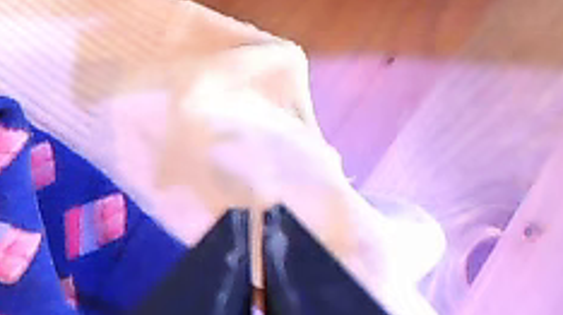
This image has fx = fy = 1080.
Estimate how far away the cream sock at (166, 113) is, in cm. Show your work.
Real size ≈ 6.4 cm
Edges: (125, 189), (220, 16)
Size in pixels = √((220 - 125)² + (189 - 16)²) = 197 px
Depth = focal length × real size / size in pixels = 1080 × 6.4 / 197 = 35.1 cm
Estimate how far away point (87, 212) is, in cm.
32.1
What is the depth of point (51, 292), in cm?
28.2
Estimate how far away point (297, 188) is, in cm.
30.4
